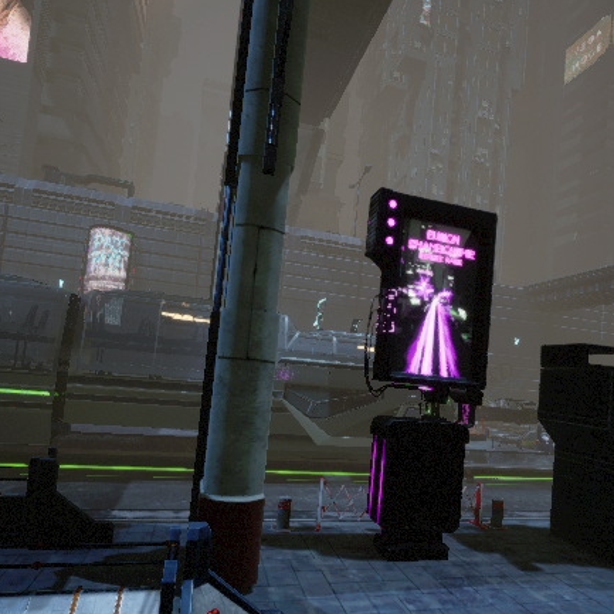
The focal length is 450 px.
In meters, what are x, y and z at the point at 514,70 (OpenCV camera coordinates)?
(27.22, -30.61, 60.76)

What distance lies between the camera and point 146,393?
1486cm

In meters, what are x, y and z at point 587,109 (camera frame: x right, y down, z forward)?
(41.21, -28.51, 66.78)

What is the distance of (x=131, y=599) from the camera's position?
404cm

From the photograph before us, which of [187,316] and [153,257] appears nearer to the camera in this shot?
[187,316]

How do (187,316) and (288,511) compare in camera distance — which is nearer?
(288,511)

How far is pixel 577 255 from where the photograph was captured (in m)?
63.9

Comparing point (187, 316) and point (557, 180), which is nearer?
point (187, 316)

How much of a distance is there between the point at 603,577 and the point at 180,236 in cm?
3104

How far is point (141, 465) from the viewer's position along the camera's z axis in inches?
612

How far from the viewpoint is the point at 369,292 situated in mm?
35750

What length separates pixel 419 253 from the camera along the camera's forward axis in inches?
309

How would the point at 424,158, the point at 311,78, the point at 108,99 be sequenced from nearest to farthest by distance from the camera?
1. the point at 311,78
2. the point at 424,158
3. the point at 108,99

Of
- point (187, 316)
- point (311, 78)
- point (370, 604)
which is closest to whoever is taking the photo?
point (370, 604)

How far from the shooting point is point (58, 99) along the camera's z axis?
46.2 m

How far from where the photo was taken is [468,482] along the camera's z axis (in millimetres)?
18058

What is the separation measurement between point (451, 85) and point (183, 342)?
5398cm

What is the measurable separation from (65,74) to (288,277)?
31839mm

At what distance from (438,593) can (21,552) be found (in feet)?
19.5

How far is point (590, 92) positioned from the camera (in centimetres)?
6680

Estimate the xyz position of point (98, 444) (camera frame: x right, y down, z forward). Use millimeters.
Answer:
(-7622, 5132, 16799)

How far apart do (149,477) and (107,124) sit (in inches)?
2329

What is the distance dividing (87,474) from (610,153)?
73249 millimetres
